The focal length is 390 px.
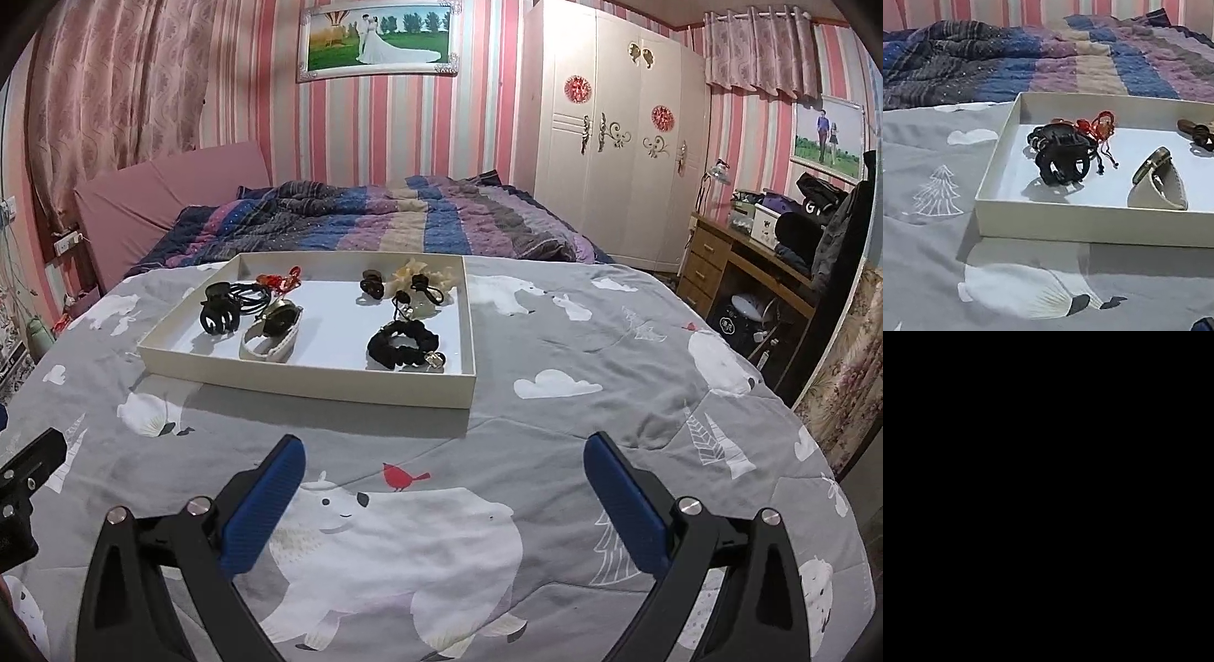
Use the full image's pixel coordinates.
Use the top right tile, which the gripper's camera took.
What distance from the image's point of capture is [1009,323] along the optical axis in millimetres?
221

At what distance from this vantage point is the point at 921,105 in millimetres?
1244

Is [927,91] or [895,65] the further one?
[895,65]

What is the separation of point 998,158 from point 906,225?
0.344ft

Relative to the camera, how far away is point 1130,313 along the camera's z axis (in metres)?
0.227

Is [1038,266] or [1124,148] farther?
[1124,148]

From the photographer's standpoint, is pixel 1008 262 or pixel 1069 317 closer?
pixel 1069 317

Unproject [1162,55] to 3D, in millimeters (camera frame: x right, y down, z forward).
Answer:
(523, -515, 1688)

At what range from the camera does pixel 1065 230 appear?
0.281 m

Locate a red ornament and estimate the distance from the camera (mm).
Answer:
(1100, 127), 445 mm

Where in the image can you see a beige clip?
[1159, 186]

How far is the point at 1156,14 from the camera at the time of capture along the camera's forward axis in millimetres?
2718

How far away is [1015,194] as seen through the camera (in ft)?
1.124

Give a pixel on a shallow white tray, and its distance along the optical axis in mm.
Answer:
(1153,230), 274 mm

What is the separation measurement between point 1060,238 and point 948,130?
0.237 meters

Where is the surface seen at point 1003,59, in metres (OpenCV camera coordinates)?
(-0.193, -0.471, 1.669)

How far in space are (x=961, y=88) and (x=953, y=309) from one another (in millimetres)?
1154

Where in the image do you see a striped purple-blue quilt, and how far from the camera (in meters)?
[1028,61], 1.623 meters

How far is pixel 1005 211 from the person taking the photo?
0.278 metres

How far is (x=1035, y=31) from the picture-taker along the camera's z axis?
2360 mm

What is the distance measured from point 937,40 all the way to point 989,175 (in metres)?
1.676
